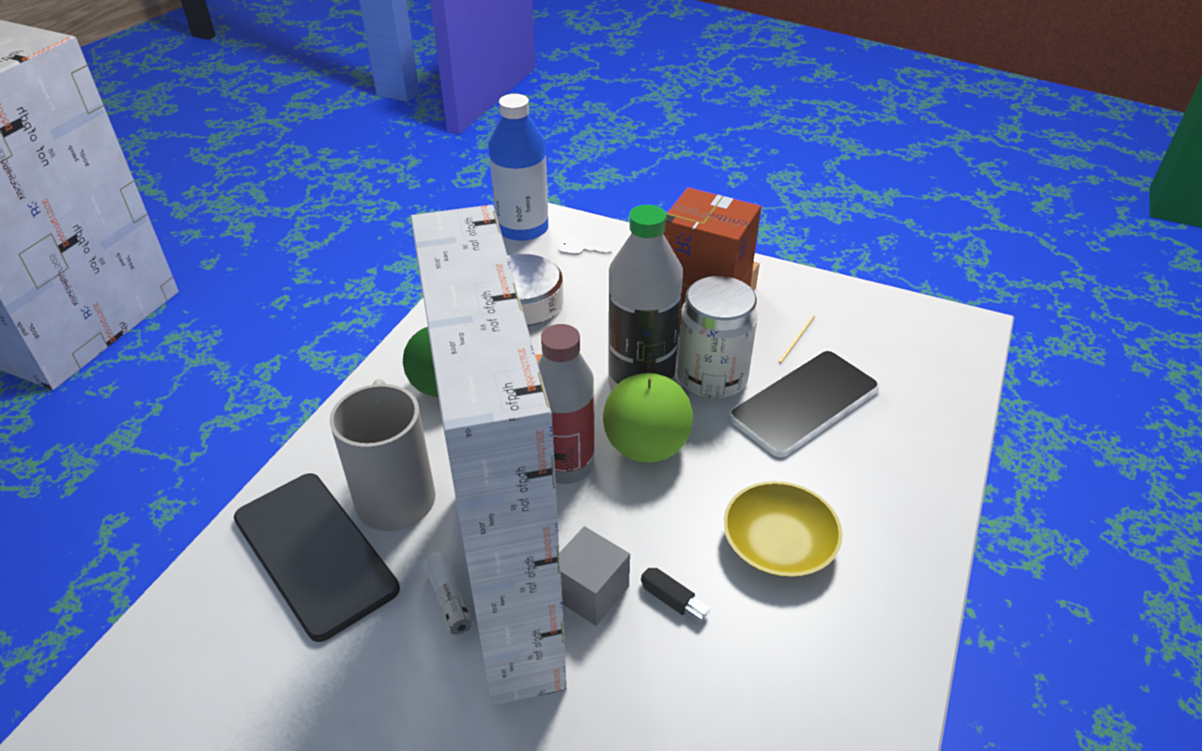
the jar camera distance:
78.3 centimeters
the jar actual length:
11.0 centimeters
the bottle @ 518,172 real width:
5.9 centimeters
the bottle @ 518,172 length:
16.0 centimeters
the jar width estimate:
6.5 centimeters
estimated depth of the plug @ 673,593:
66.9 centimeters
